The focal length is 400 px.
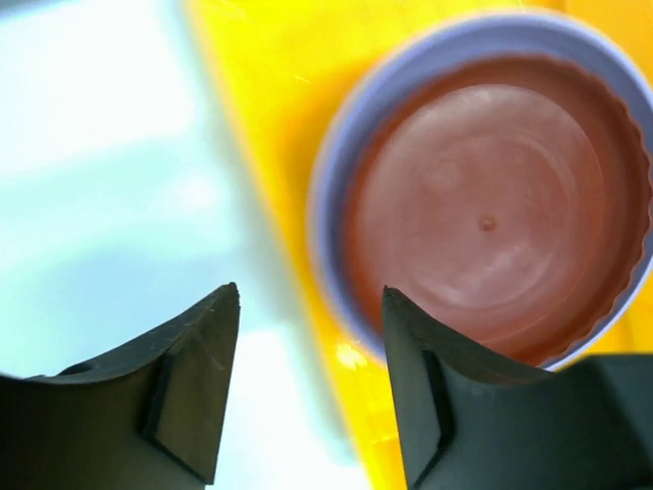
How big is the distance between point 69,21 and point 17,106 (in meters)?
0.068

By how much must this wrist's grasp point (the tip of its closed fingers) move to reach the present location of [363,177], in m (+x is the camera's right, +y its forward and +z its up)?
(0.024, 0.060, 0.054)

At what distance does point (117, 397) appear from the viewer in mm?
62

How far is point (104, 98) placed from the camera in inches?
10.77

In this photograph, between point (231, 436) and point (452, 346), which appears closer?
point (452, 346)

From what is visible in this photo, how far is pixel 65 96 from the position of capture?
0.272 meters

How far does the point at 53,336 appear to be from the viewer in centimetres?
30.1

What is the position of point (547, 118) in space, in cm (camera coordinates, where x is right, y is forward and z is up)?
(11.9, 21.6, 6.9)

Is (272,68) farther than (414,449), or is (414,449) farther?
(272,68)

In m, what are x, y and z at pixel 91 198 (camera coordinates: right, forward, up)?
(-0.172, 0.285, 0.034)

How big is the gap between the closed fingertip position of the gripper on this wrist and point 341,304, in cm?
6.8

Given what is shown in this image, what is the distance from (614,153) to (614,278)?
0.072 meters

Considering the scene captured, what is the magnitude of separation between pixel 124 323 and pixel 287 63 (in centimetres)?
22.4

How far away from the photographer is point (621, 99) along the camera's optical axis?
0.208m

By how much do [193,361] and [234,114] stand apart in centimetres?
22.0

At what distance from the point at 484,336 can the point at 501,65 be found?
151 mm

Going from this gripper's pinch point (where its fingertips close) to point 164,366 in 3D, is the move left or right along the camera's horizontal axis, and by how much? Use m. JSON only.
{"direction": "left", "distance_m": 0.027}

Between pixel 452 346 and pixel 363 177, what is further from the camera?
pixel 363 177

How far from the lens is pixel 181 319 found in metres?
0.109

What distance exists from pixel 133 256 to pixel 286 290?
0.115 metres

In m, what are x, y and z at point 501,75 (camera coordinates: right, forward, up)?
(0.088, 0.204, 0.088)

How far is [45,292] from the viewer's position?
0.969ft

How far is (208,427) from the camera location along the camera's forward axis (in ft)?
0.356

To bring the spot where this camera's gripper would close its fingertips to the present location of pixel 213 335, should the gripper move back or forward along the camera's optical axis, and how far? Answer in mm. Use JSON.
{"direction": "back", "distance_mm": 37}

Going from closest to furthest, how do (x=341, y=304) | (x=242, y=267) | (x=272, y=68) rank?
(x=341, y=304), (x=272, y=68), (x=242, y=267)

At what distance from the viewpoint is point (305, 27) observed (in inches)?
10.49

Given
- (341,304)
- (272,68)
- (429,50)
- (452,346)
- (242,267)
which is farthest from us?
(242,267)
